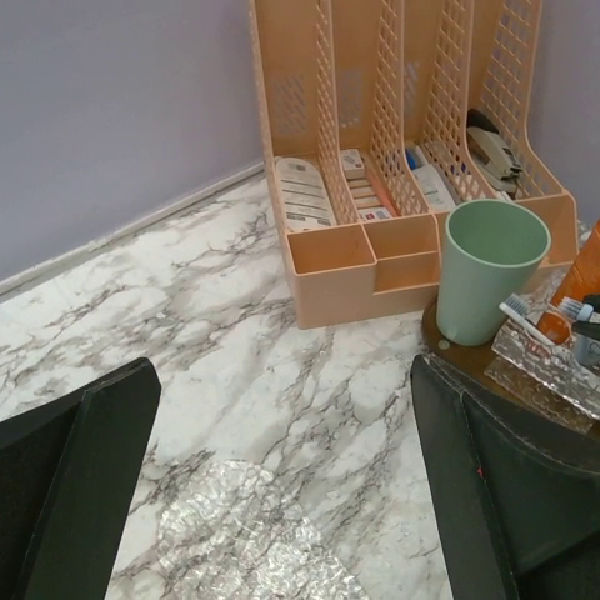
- Turned a quarter turn clockwise, would the mint green cup near 490,269 sit above the orange tube near 588,269 in the picture?
A. yes B. no
- A. yes
- If the image is given a quarter turn clockwise, would the mint green cup near 490,269 end up below or above the orange tube near 588,269?
A. above B. below
- A. above
